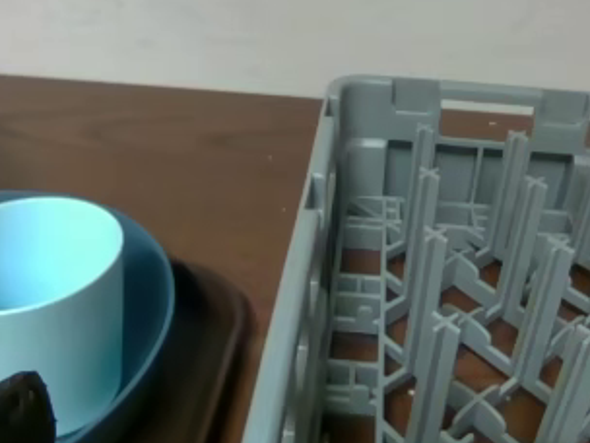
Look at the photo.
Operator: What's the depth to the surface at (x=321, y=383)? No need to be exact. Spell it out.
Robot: Twenty-eight centimetres
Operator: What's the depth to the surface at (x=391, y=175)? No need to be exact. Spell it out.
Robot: Forty-two centimetres
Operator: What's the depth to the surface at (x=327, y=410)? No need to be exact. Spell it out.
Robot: Twenty-nine centimetres
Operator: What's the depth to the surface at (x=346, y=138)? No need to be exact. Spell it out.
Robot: Forty centimetres
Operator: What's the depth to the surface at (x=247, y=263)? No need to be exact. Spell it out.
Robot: Forty centimetres
